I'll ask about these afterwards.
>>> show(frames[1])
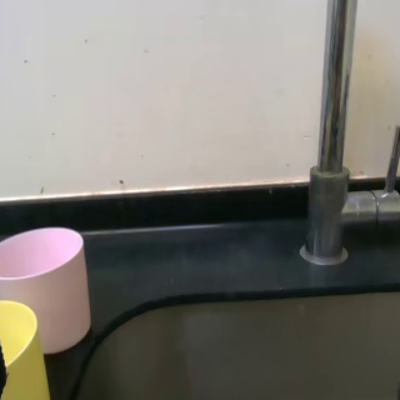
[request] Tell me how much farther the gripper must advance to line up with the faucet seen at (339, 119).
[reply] 29.7 cm
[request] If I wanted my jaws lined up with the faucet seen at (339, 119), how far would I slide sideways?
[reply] right by 11.8 cm
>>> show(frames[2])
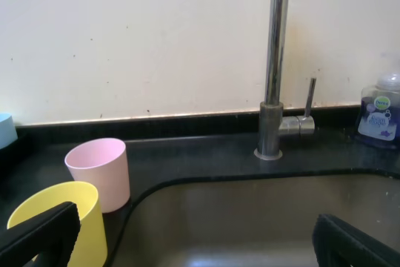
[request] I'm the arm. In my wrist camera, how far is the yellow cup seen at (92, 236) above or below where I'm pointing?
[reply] down by 11.4 cm
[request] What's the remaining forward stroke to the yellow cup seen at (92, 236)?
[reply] 7.8 cm
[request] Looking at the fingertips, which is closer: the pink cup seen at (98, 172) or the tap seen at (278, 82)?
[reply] the pink cup
